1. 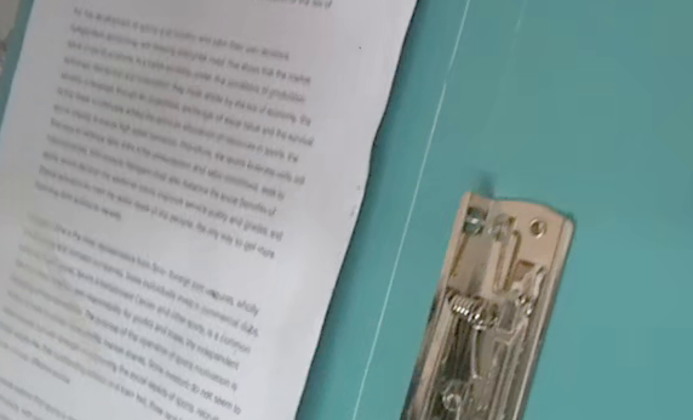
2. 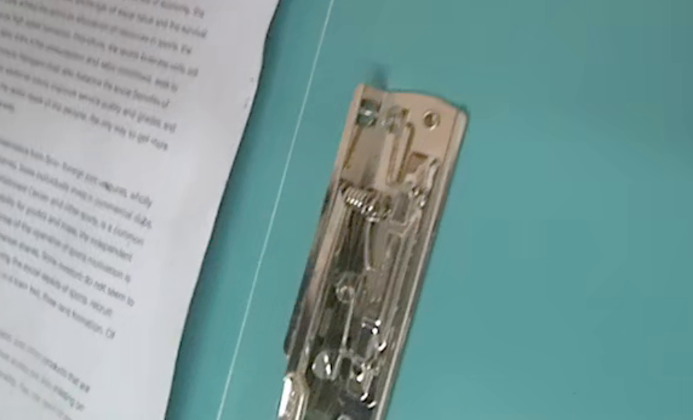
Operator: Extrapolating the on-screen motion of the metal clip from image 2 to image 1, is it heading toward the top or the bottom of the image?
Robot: The bottom.
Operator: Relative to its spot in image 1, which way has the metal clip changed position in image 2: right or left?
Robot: Left.
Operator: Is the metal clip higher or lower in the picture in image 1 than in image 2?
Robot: Lower.
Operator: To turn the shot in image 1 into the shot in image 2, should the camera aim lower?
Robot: Yes.
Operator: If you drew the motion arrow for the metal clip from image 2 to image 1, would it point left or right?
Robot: Right.
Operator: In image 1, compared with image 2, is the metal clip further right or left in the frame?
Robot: Right.
